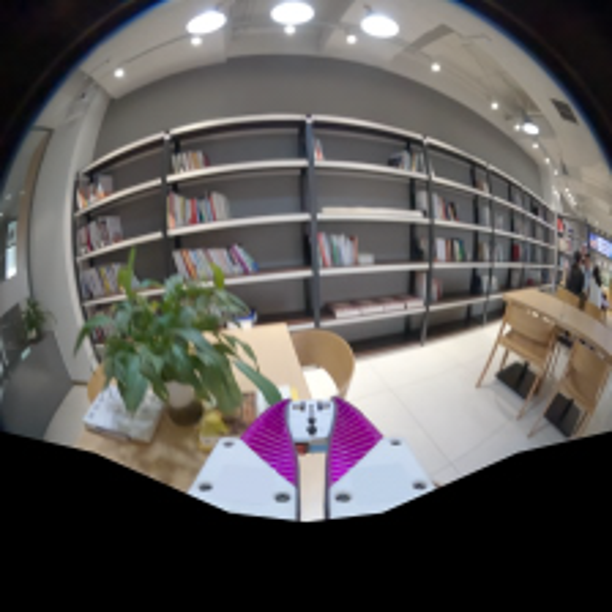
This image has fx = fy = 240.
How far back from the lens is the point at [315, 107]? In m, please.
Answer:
1.54 m
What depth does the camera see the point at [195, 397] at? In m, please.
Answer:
0.49 m
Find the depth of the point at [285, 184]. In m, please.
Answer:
1.79 m
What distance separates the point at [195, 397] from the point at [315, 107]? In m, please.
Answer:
2.23 m
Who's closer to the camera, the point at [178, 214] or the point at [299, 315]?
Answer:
The point at [178, 214]
